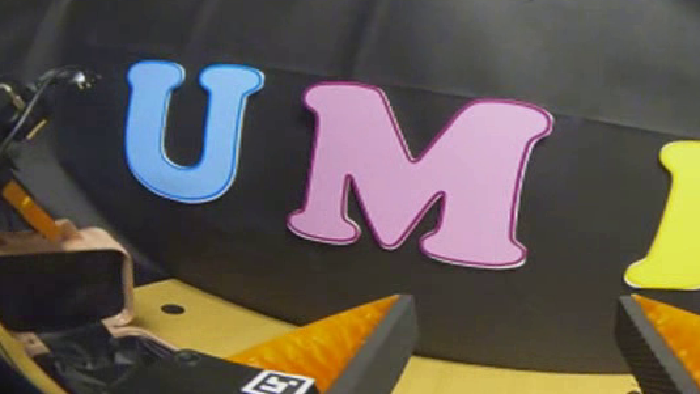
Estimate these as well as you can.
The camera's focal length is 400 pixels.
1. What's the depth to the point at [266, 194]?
71.6 cm
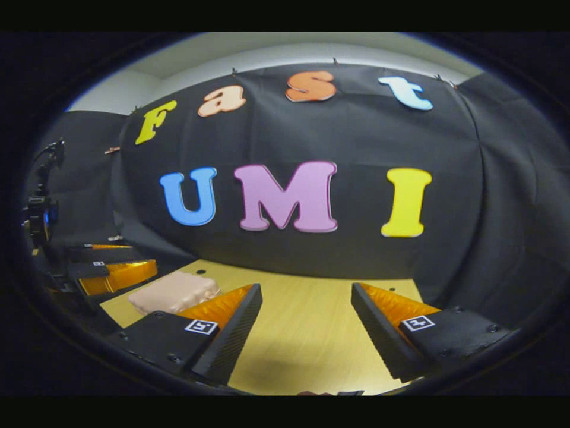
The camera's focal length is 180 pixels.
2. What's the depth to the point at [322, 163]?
56.1 cm
